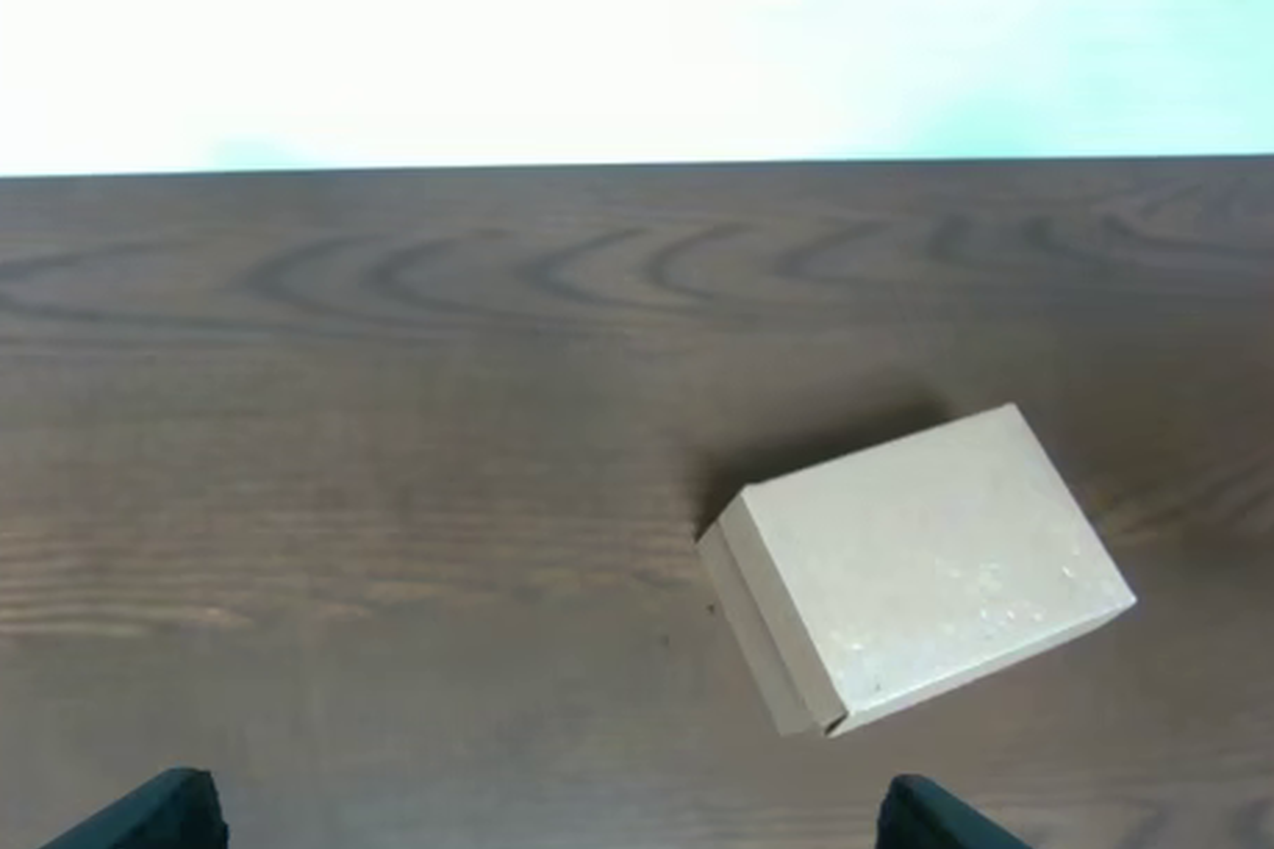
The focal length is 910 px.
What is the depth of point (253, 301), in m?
0.650
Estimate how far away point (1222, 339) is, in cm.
74.1
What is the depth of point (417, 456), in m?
0.617
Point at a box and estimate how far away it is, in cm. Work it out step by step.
Position in the image: (909, 564)
Opposite edges: (737, 634), (1070, 496)
Size in the image = sqrt((1070 - 737)^2 + (634 - 496)^2) = 360 px
True size: about 21.5 cm
Depth = focal length * true size / size in the image = 910 * 21.5 / 360 = 54.3 cm
